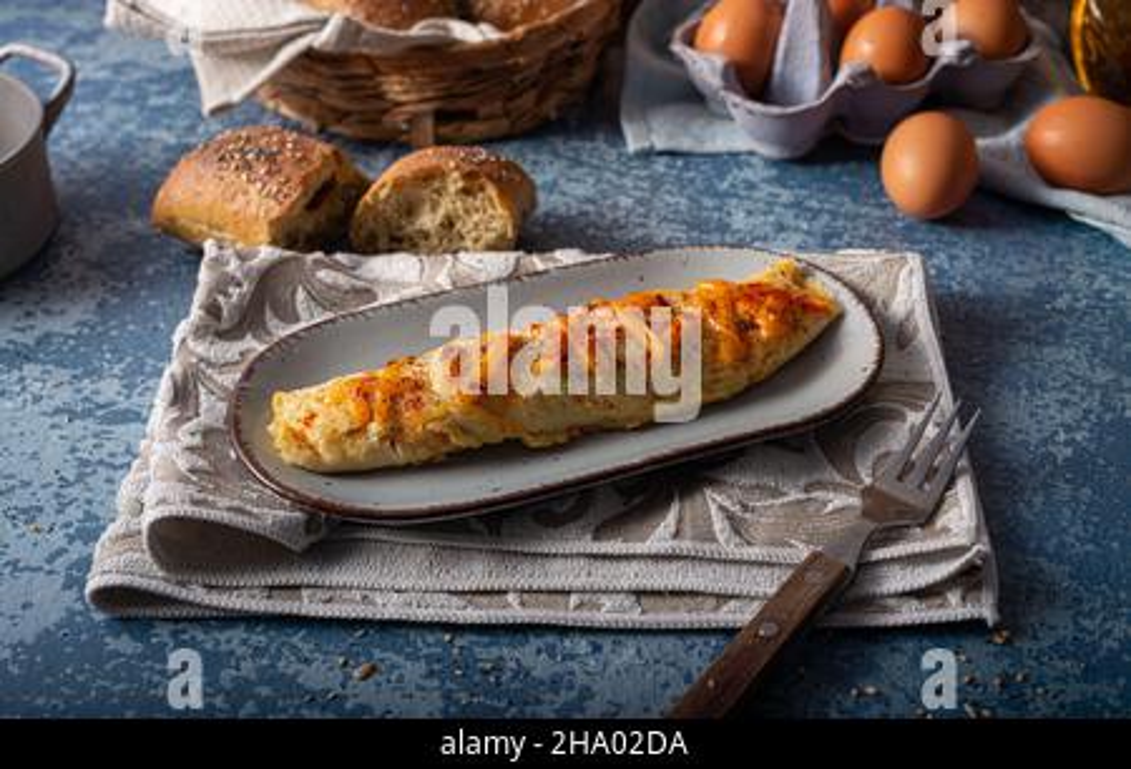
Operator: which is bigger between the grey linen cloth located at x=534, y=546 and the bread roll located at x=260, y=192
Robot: the grey linen cloth
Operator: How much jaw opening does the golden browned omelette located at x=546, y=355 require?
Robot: approx. 2.0 in
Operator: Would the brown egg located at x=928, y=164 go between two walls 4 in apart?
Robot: yes
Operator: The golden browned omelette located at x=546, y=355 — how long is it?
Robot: approx. 9.5 in
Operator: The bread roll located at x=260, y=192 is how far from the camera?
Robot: approx. 40.9 in
